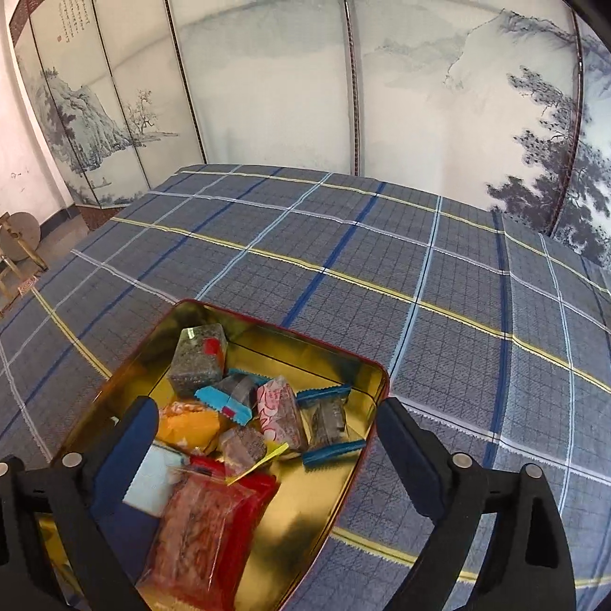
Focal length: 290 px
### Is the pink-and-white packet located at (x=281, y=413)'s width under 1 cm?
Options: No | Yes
No

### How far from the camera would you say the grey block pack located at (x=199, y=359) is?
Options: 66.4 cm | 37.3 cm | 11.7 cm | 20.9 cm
20.9 cm

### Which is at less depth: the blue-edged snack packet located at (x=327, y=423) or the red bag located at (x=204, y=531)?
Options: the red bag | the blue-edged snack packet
the red bag

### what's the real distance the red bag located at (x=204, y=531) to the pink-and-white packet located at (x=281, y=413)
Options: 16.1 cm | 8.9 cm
8.9 cm

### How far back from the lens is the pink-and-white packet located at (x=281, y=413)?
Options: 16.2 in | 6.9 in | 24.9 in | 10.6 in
6.9 in

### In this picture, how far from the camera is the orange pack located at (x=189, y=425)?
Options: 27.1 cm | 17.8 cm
17.8 cm

